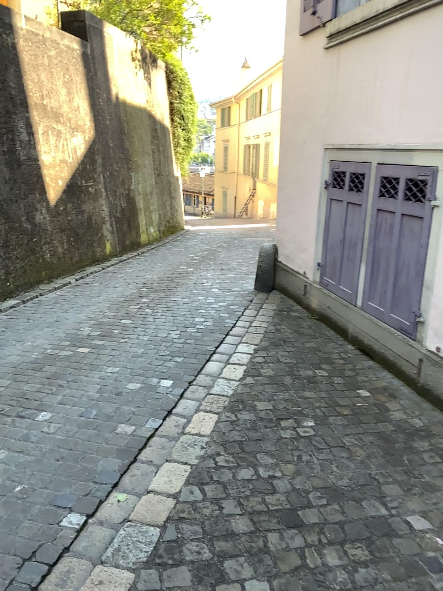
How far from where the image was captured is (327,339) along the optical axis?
4.15 meters

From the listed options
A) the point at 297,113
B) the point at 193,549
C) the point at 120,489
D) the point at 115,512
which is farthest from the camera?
the point at 297,113

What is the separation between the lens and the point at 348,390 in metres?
3.25

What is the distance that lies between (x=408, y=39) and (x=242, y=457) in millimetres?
2806

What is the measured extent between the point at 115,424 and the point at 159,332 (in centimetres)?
161

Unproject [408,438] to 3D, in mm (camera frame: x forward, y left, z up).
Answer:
(2740, -1036, -807)

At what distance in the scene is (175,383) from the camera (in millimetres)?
3246

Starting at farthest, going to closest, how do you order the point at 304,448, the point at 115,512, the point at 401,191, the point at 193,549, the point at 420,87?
the point at 401,191 → the point at 420,87 → the point at 304,448 → the point at 115,512 → the point at 193,549

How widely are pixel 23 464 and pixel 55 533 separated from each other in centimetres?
53

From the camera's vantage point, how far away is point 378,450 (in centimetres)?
260

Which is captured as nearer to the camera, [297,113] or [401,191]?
[401,191]

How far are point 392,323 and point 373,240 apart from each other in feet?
2.16

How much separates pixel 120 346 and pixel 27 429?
134cm

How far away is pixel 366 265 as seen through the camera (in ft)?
12.7

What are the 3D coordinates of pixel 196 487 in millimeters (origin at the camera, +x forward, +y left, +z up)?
(2148, 115, -844)

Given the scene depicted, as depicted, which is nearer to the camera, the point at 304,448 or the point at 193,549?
the point at 193,549

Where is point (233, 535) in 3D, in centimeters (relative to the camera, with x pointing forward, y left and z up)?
(190, -4, -93)

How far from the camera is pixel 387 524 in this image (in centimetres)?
207

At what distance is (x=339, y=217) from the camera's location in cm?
428

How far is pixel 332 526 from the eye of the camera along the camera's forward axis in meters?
2.01

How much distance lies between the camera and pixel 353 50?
12.7 ft

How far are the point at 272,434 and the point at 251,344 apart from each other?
4.50ft
